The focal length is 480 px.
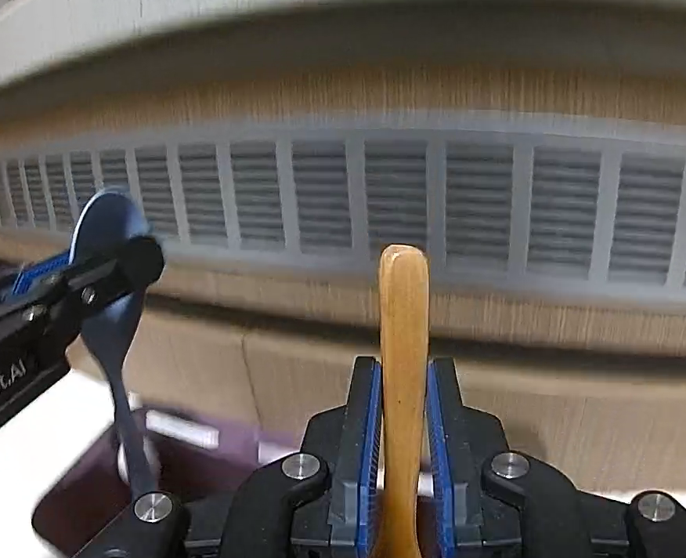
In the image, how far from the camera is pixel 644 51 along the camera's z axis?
0.15m

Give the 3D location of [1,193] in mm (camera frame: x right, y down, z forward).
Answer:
(-319, -71, 359)

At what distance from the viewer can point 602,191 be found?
178 mm

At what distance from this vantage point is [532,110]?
17.7 centimetres

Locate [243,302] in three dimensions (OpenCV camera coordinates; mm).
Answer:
(-59, 14, 281)

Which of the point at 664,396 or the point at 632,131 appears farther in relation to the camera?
the point at 664,396

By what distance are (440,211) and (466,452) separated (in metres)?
0.14

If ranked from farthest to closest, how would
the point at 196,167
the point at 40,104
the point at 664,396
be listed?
the point at 40,104, the point at 196,167, the point at 664,396

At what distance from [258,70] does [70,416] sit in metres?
0.33

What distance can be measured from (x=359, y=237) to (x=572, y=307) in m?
0.11

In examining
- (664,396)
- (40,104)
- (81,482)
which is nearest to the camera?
(81,482)

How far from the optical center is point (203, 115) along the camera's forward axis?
0.785 feet

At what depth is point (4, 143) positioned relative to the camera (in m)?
0.33

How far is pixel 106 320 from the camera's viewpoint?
0.16 metres

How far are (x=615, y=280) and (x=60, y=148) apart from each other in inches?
14.10

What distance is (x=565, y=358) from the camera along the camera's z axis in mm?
232

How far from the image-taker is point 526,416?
241 millimetres

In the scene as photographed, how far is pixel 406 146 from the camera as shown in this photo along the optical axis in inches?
8.04

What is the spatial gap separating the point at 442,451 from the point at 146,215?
0.25 metres

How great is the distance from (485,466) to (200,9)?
0.21m

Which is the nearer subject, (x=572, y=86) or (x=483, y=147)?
(x=572, y=86)

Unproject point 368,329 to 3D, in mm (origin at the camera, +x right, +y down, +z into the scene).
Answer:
(14, 28, 262)
